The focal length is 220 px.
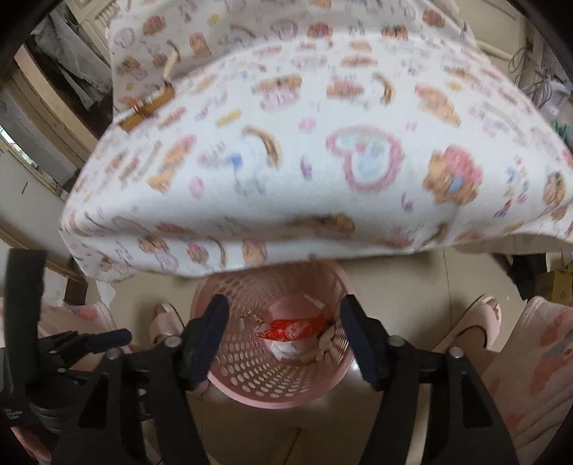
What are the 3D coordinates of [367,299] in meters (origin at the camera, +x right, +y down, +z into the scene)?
(0.176, 0.124, 0.435)

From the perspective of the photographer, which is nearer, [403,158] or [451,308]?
[403,158]

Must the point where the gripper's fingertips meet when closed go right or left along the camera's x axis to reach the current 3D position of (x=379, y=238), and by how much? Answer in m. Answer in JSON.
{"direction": "right", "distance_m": 0.048}

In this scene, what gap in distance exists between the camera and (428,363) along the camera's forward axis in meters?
0.063

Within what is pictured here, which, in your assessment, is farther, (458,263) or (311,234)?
(458,263)

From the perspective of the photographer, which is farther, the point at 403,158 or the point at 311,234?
the point at 311,234

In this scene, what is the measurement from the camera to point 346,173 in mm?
84

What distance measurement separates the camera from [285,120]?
10.5 cm

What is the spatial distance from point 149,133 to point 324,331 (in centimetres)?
44.9

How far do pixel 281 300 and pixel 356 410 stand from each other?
0.311 metres

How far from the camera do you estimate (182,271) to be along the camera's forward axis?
20.9 cm

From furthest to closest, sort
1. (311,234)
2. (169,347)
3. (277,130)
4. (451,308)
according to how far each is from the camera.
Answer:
1. (451,308)
2. (311,234)
3. (277,130)
4. (169,347)

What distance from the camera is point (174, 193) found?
4.21 inches

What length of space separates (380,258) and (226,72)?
45.5 centimetres

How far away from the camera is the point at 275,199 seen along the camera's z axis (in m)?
0.095

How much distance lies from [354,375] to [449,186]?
446 millimetres

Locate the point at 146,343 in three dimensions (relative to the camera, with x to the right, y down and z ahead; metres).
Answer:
(-0.426, 0.313, 0.521)

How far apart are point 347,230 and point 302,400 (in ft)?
0.750

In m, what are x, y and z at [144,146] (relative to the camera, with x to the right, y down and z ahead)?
(-0.121, -0.082, 0.147)

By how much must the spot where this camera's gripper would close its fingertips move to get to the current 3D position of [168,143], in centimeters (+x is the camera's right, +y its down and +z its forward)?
(-8.5, -10.7, 0.2)

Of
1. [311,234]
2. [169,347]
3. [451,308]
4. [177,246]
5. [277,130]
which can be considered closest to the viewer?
[169,347]

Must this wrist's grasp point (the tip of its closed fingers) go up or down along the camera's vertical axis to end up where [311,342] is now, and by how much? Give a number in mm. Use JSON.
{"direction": "down", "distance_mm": 179}

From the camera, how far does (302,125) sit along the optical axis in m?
0.099

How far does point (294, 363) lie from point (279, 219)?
41.0 centimetres

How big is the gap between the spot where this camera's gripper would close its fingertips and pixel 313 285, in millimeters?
315

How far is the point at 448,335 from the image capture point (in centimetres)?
34.3

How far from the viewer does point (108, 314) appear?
0.983 ft
